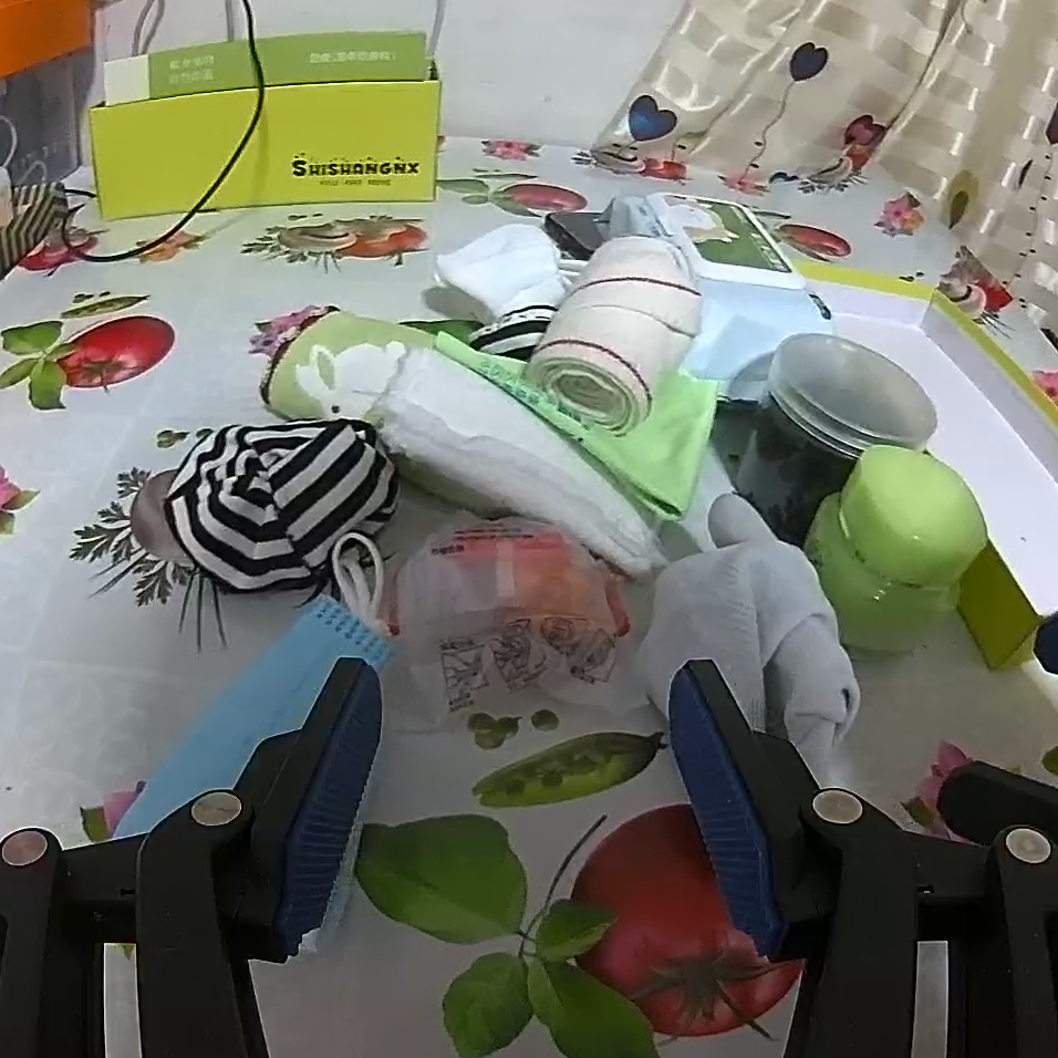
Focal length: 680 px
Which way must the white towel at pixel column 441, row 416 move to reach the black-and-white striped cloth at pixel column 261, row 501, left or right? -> Left.
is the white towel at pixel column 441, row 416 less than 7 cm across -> Yes.
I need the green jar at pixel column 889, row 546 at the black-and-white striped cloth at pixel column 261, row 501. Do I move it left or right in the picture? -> Left.
